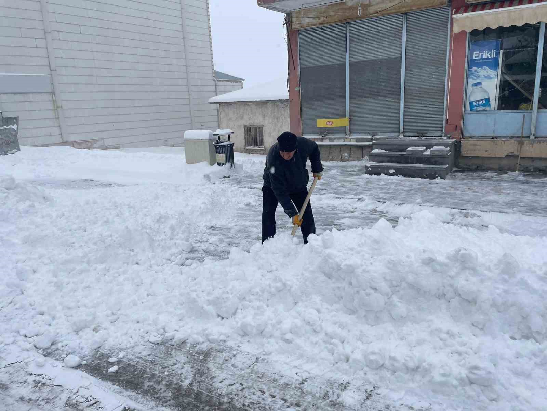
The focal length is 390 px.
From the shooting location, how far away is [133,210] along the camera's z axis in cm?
645

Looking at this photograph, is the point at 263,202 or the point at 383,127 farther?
the point at 383,127

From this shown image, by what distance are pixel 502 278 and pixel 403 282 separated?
719 mm

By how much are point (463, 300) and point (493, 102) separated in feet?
26.7

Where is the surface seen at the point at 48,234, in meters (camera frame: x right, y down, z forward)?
(-2.96, 0.38, 5.14)

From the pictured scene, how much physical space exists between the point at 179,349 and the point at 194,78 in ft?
59.6

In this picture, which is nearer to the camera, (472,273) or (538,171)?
(472,273)

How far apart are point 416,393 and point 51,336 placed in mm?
2888

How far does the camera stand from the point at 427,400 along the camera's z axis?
2.52 metres

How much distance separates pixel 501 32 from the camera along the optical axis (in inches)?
355

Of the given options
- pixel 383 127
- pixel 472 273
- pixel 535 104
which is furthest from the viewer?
pixel 383 127

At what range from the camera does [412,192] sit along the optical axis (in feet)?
25.2

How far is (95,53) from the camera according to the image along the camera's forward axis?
50.2 feet

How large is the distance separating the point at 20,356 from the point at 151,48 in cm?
1669

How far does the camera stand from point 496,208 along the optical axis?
646cm

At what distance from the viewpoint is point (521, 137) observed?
9117mm

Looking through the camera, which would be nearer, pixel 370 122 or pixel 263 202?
pixel 263 202

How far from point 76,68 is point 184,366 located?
49.0ft

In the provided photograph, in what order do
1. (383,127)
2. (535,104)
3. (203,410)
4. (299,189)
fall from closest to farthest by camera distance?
(203,410)
(299,189)
(535,104)
(383,127)

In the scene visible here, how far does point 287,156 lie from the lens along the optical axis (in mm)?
4402

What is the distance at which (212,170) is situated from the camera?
985 cm

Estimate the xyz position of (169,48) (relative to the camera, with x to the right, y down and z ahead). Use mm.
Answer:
(-4796, -7229, 18062)

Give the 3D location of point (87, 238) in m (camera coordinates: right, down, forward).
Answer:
(-2.45, 0.44, 5.15)
